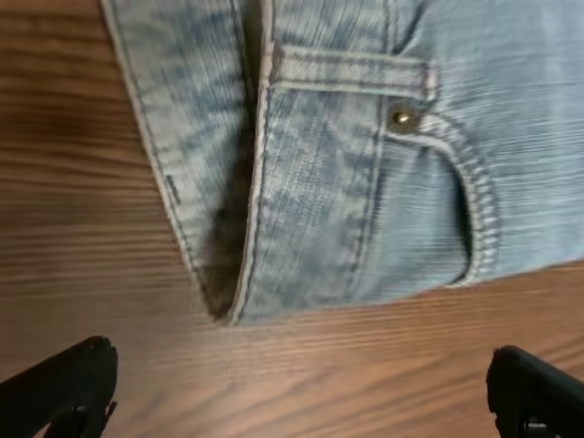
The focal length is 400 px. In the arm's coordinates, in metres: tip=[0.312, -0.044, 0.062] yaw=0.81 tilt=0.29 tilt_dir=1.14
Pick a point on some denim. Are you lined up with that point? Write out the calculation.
Denim: pixel (343, 207)
Where the gripper would land: (259, 252)
Gap right in the image ≈ 0.033 m
Gap up in the image ≈ 0.015 m
Image right, in the arm's axes = (cos(yaw), sin(yaw)) = (cos(0.81), sin(0.81)) = (0.689, 0.724)
Image up, in the arm's axes = (-sin(yaw), cos(yaw)) = (-0.724, 0.689)
Move = gap right × image right + gap up × image up = 0.033 × (0.689, 0.724) + 0.015 × (-0.724, 0.689) = (0.012, 0.034) m
New position = tip + move = (0.312, -0.044) + (0.012, 0.034) = (0.324, -0.010) m
Length of the move = √(0.012² + 0.034²) = 0.036 m
Lined up (within 0.02 m)? 0.036 ≥ 0.02, so no
